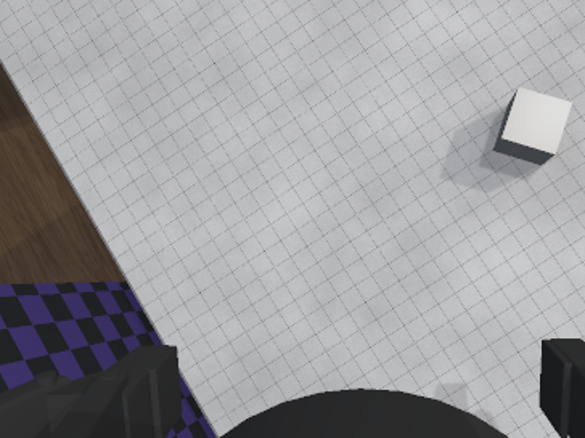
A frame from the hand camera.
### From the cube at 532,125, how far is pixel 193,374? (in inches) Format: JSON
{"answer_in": 7.2}

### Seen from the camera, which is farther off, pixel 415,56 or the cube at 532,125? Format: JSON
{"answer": "pixel 415,56"}

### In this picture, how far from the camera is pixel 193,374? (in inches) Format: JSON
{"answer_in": 9.9}

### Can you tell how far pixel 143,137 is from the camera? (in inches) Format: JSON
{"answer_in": 10.5}

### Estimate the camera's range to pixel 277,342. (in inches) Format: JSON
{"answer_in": 9.6}

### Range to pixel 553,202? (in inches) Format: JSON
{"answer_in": 8.8}

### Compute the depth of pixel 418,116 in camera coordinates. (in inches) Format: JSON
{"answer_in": 9.5}

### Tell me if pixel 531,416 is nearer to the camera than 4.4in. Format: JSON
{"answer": false}

